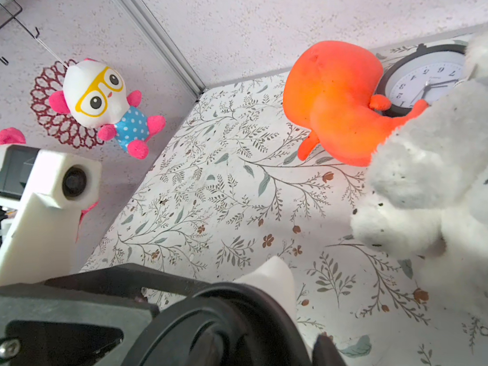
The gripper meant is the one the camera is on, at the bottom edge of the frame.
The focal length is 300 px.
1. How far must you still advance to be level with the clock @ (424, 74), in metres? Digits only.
0.305
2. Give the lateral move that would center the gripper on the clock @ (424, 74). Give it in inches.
7.2 right
